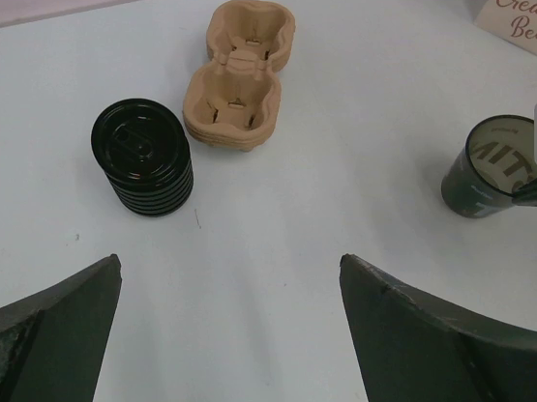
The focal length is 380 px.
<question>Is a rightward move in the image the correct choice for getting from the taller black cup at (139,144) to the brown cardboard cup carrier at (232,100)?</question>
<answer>yes</answer>
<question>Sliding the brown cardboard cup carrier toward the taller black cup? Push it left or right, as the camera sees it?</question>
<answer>left</answer>
